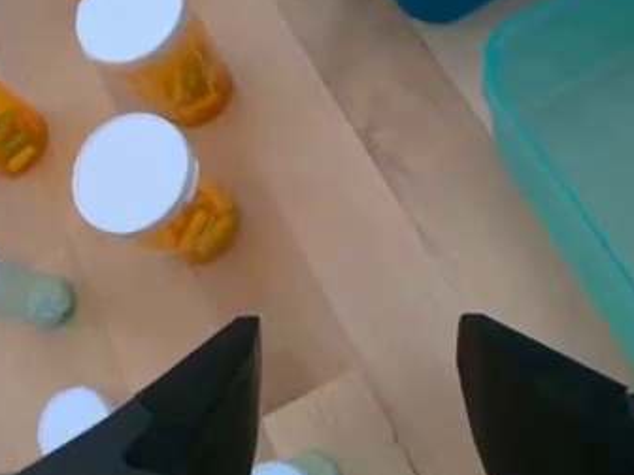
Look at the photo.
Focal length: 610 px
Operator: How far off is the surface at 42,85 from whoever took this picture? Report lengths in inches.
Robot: 11.9 in
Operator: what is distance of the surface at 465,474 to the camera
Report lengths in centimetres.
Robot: 21.9 cm
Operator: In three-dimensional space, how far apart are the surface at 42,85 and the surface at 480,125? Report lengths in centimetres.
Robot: 21.4 cm
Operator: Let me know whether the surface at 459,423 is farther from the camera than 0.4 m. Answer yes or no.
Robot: no
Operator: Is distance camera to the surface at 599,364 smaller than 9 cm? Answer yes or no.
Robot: no
